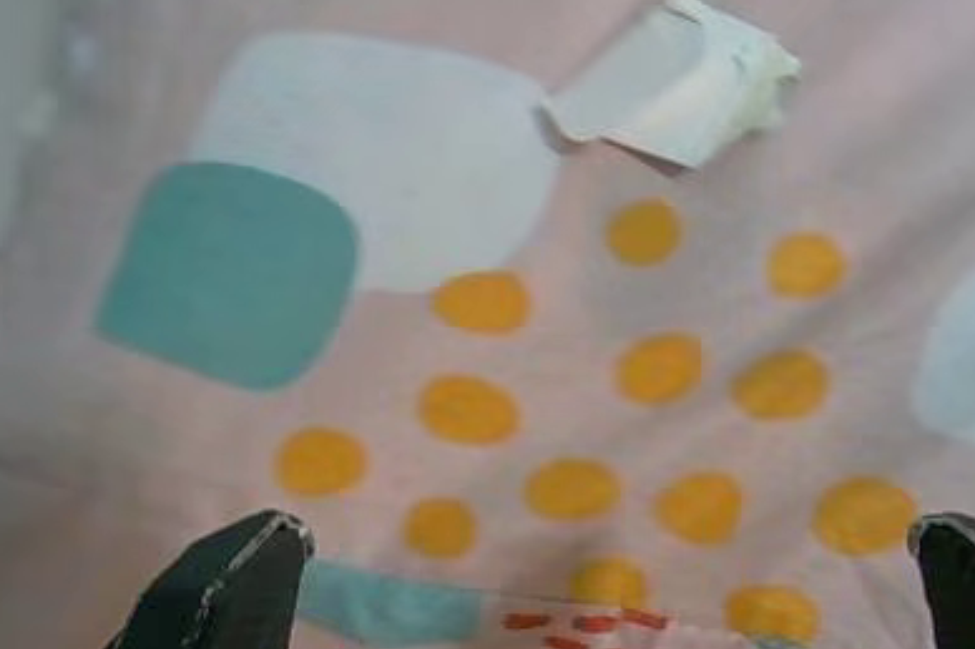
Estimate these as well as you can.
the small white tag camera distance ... 20 centimetres.
